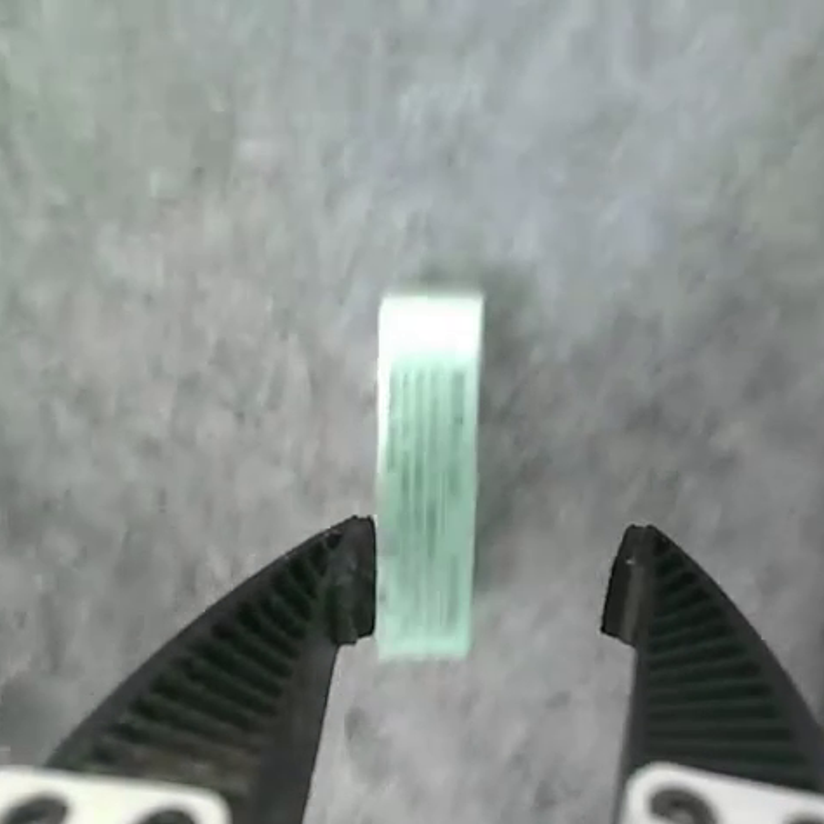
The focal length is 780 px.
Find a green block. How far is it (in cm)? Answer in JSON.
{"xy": [430, 471], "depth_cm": 13.2}
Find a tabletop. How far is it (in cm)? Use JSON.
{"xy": [132, 261], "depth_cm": 13.0}
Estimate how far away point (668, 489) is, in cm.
14.3
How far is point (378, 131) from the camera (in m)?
0.127
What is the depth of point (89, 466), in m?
0.137
